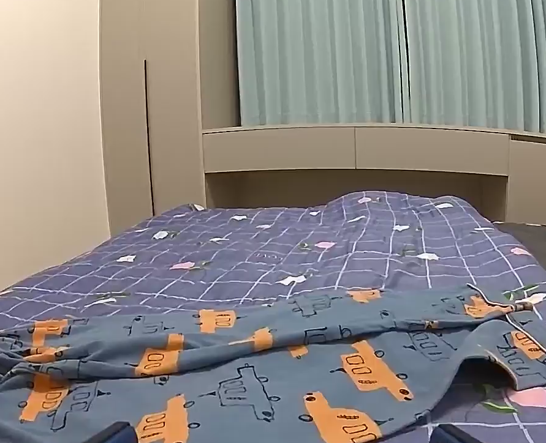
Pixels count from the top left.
- Can you measure the spot at <333, 34> to the spot at <269, 402> in metres?
= 2.36
- i need the depth for the spot at <333, 34>
Measure in metres.
= 2.34
- distance from the spot at <480, 181> to the spot at <276, 116> in metres?
= 1.14
- Who's farther from the camera here, the spot at <244, 40> or the spot at <269, 402>?
= spot at <244, 40>
- Could you work out the distance between the spot at <257, 311> and the spot at <179, 198> in metres?
= 1.69
- Which of the spot at <480, 181> or the spot at <257, 311> is the shorter distance from the camera?
= spot at <257, 311>
